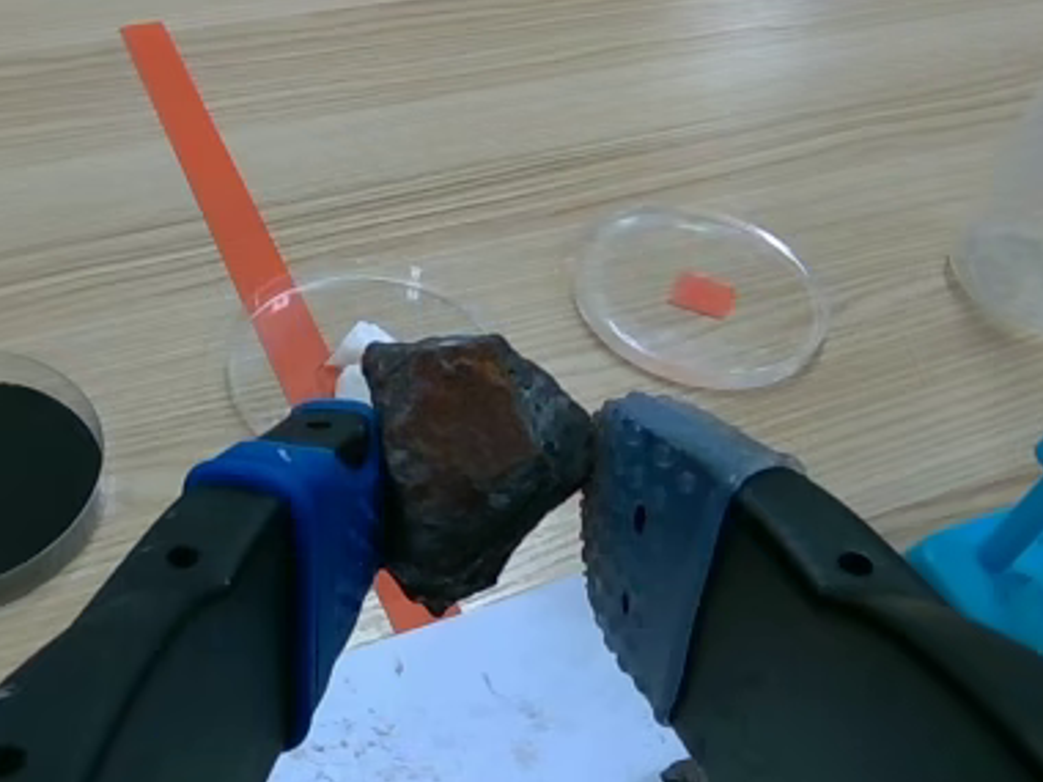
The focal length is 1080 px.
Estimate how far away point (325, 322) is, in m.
0.37
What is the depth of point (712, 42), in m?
0.51
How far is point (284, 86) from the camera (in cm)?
45.9
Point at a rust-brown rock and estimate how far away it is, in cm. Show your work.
Location: (484, 443)
Endpoints: (387, 479), (591, 456)
Apparent size = √((591 - 387)² + (479 - 456)²) = 205 px
Real size ≈ 2.5 cm
Distance from the camera = focal length × real size / apparent size = 1080 × 2.5 / 205 = 13.2 cm
